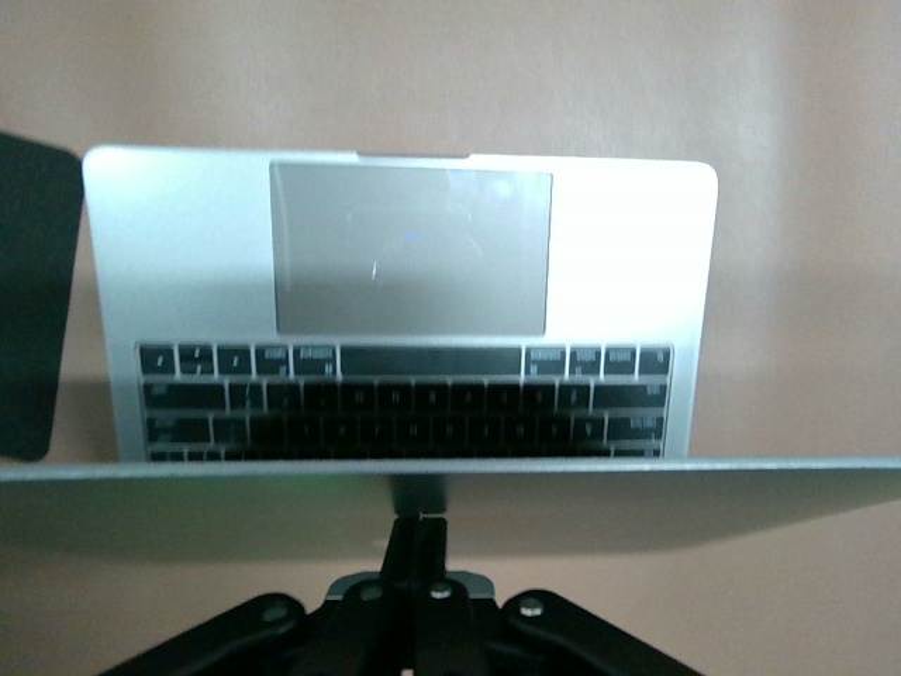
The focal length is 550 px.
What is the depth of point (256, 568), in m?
0.303
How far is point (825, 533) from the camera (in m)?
0.323
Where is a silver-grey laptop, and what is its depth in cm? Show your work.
Location: (307, 306)
Opposite edges: (101, 303), (701, 317)
Size in the image = sqrt((701 - 101)^2 + (317 - 303)^2) = 600 px
Real size: about 30.2 cm
Depth = focal length * real size / size in the image = 550 * 30.2 / 600 = 27.7 cm
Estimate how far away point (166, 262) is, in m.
0.261
